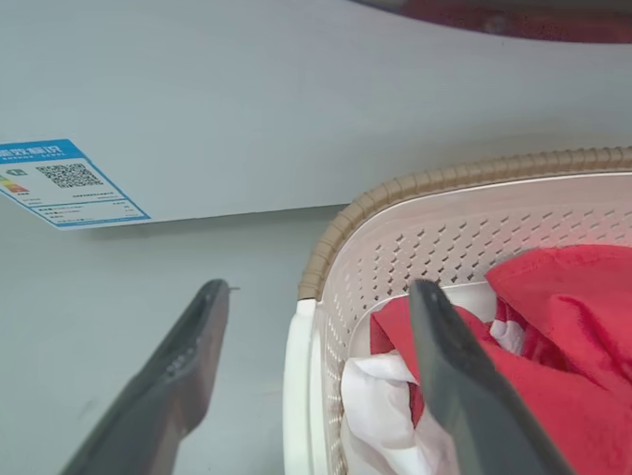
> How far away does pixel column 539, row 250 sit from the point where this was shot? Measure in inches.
10.1 inches
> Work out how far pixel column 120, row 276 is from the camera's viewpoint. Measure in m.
0.353 metres
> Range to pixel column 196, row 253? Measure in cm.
36.1 centimetres
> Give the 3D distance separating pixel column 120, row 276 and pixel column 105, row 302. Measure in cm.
2.3 centimetres
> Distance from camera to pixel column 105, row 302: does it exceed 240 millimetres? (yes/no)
yes
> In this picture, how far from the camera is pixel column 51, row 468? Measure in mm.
300 millimetres
